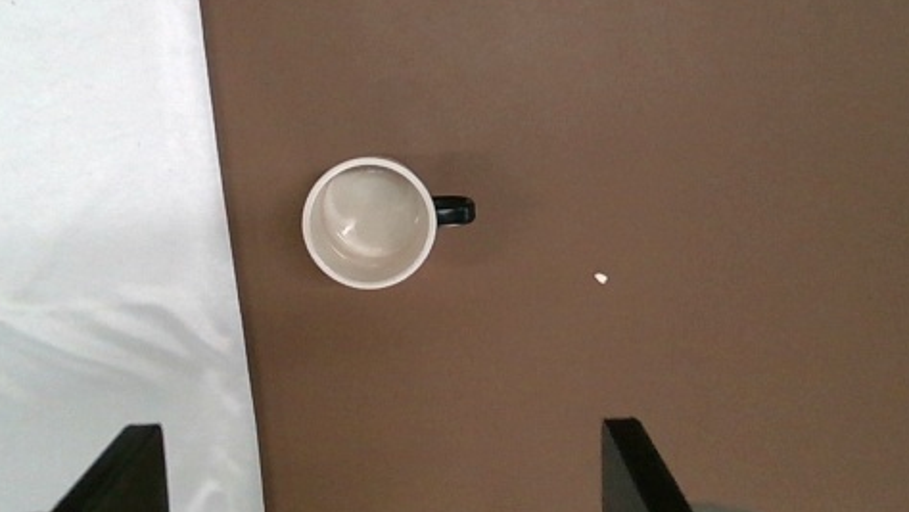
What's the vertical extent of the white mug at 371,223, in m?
0.072 m
